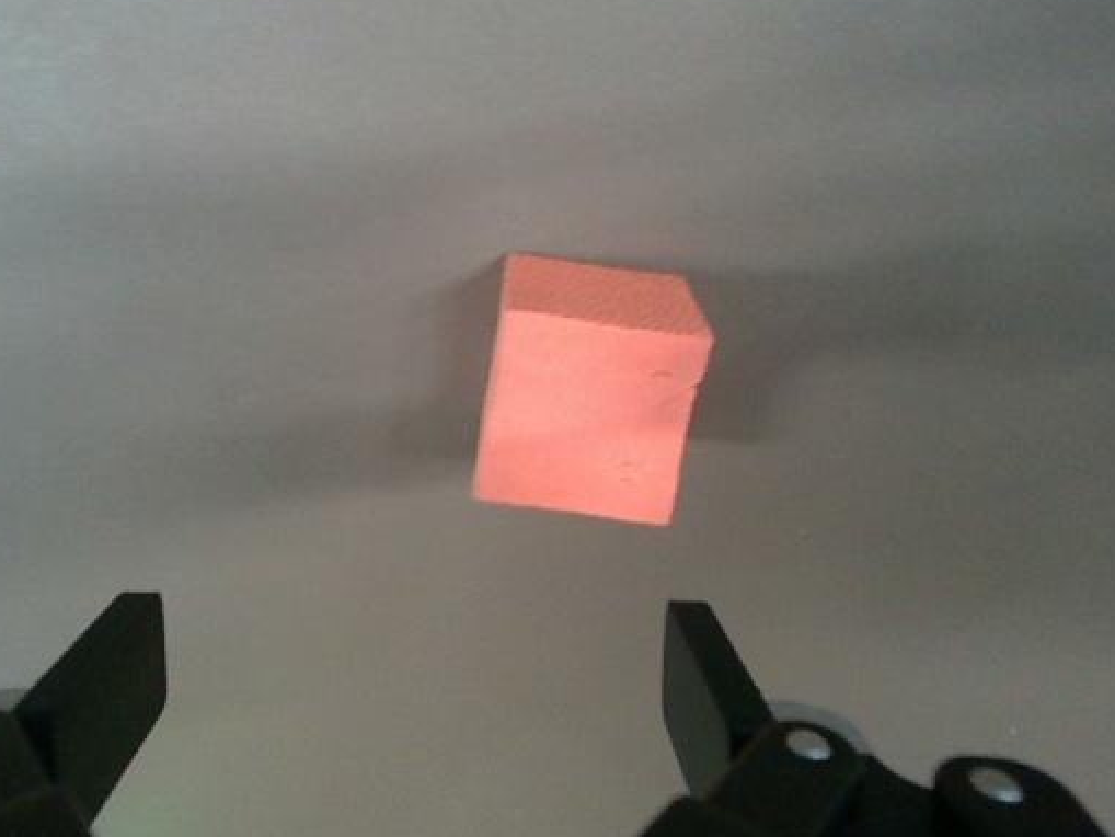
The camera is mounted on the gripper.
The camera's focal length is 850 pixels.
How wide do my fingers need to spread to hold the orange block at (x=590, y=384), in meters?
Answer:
Approximately 0.057 m.
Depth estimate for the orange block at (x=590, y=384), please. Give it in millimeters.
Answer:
Approximately 236 mm.
